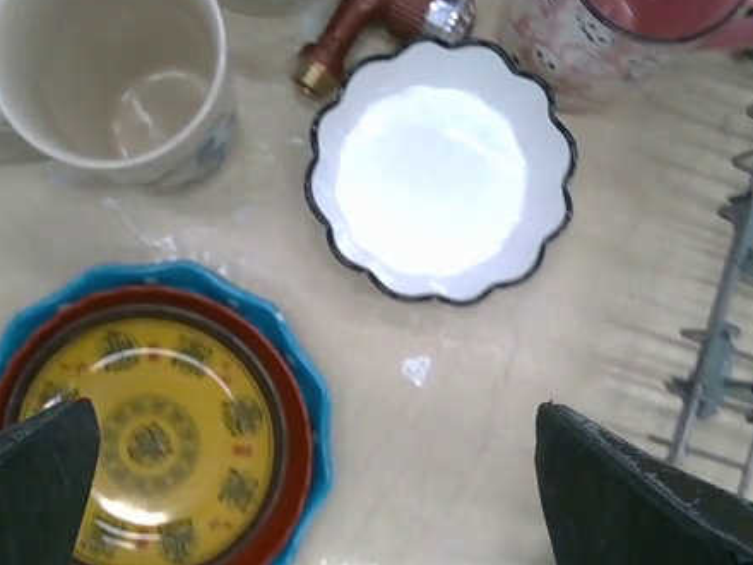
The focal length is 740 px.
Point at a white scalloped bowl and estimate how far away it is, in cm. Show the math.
Pixel: (444, 148)
Edge pixels: (311, 161), (568, 180)
Size in pixels = sqrt((568 - 311)**2 + (180 - 161)**2) = 258 px
Physical size ~ 13.5 cm
Distance from the camera = focal length * physical size / size in pixels = 740 * 13.5 / 258 = 38.7 cm
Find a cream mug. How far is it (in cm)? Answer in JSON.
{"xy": [112, 83], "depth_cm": 39.2}
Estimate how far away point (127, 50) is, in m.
0.374
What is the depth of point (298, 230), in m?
0.424
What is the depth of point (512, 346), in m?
0.428
